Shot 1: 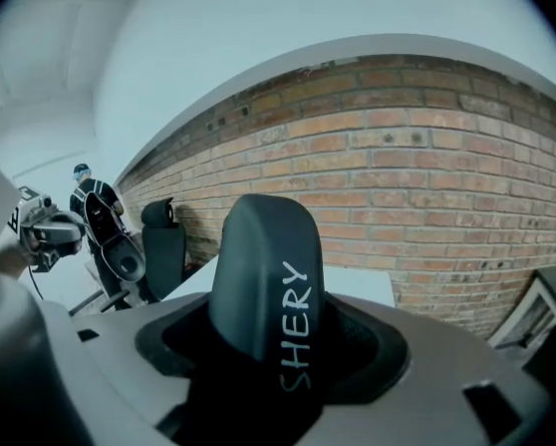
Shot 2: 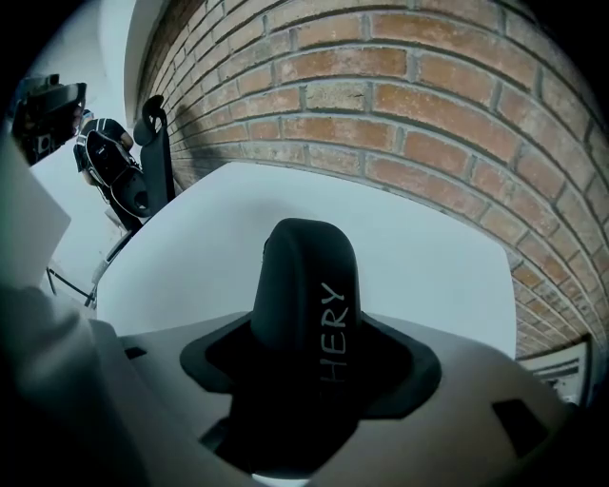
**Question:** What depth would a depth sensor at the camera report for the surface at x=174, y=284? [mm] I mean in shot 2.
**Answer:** 174 millimeters

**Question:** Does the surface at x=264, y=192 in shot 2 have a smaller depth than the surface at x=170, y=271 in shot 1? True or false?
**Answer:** True

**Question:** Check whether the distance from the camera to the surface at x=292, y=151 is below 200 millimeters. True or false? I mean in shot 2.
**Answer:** False

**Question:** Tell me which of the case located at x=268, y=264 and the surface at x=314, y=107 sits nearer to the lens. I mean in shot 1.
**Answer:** The case located at x=268, y=264

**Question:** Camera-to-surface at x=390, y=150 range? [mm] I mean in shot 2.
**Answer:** 198 millimeters

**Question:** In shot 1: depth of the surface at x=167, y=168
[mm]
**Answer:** 807 millimeters

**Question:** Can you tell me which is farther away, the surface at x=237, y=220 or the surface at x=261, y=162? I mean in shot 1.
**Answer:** The surface at x=261, y=162

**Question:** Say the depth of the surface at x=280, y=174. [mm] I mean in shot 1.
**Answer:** 531 millimeters

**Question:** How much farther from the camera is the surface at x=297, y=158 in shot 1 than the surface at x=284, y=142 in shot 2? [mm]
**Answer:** 185 millimeters

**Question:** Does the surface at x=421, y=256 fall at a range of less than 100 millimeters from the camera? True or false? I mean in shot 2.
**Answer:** False

